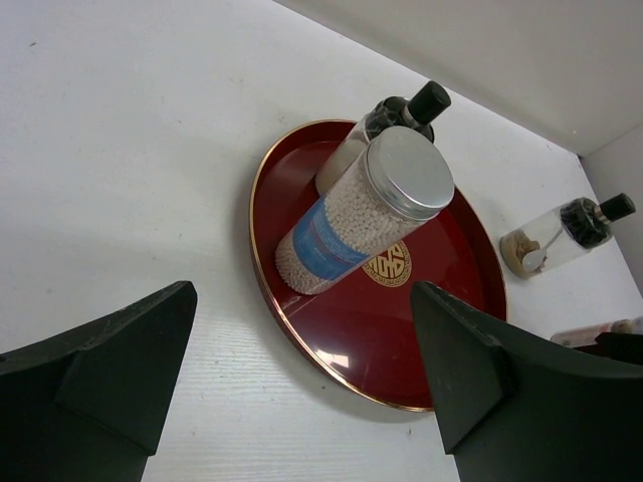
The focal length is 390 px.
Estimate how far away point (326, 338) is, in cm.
32.3
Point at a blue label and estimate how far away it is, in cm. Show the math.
Location: (325, 255)
Edge pixels: (302, 217), (345, 272)
Apparent size = √((345 − 302)² + (272 − 217)²) = 70 px
Actual size ≈ 5.1 cm
Depth = focal length × actual size / apparent size = 390 × 5.1 / 70 = 28.4 cm
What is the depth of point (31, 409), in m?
0.07
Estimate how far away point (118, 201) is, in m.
0.29
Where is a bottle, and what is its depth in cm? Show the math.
Location: (575, 228)
Edge pixels: (556, 207), (581, 255)
Apparent size = √((581 − 556)² + (255 − 207)²) = 54 px
Actual size ≈ 6.2 cm
Depth = focal length × actual size / apparent size = 390 × 6.2 / 54 = 44.8 cm
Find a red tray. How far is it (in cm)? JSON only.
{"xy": [354, 330], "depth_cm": 33.9}
